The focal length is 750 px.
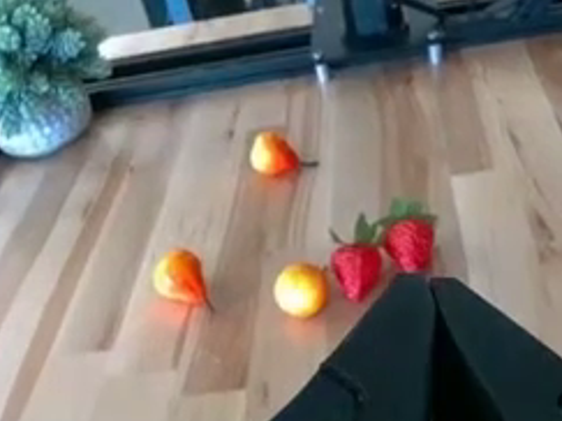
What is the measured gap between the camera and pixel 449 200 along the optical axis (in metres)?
0.517

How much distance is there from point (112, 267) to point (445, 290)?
0.473 m

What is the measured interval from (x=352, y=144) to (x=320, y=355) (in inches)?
8.75

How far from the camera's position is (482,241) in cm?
47.3

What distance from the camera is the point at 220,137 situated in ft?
2.183

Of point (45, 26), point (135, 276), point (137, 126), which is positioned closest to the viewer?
point (135, 276)

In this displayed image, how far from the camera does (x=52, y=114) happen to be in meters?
0.668

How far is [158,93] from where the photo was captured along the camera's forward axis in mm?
751

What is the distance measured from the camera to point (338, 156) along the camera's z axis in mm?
596

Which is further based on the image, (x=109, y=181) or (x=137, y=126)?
(x=137, y=126)

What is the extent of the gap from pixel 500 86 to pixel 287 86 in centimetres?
20.3

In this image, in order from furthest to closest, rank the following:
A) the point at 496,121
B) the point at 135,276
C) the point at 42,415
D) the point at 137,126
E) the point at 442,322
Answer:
1. the point at 137,126
2. the point at 496,121
3. the point at 135,276
4. the point at 42,415
5. the point at 442,322

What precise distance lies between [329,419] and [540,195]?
1.528ft

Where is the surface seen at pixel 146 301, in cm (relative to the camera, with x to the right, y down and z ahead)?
(-8.7, 6.0, 50.9)

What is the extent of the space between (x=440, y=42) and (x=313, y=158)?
188 mm

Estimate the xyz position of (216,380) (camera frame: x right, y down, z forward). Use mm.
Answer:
(-36, 97, 438)

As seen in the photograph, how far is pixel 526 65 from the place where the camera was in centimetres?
64.1

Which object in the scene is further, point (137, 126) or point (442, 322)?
point (137, 126)

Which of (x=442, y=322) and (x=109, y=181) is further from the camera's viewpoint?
(x=109, y=181)

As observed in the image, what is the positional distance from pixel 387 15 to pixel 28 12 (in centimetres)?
30.8

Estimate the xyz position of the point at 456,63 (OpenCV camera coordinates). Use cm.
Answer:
(16.3, -13.6, 67.6)

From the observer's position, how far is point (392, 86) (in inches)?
26.28

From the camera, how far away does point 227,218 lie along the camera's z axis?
1.851 feet
